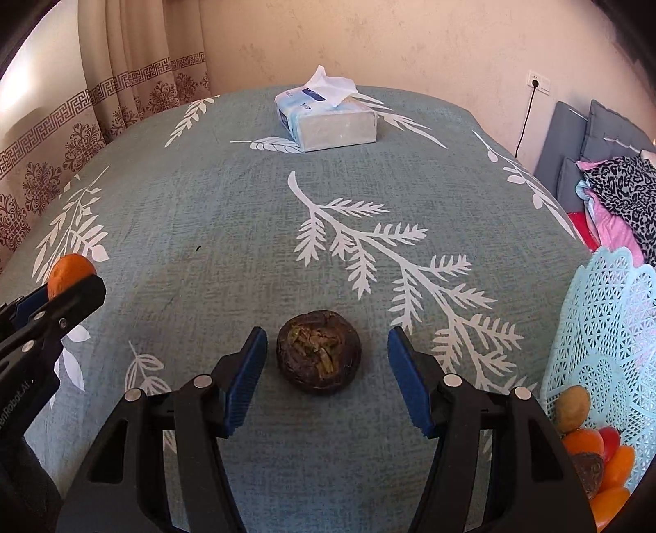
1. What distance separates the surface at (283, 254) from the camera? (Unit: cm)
Roughly 16.4 cm.
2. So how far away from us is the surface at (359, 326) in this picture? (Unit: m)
Somewhere near 0.133 m.
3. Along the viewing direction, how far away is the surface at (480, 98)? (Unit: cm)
The surface at (480, 98) sits about 78.2 cm away.
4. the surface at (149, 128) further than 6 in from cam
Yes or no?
yes
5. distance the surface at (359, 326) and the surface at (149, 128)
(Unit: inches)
approx 20.6 in
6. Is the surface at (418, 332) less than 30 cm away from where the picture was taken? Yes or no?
yes
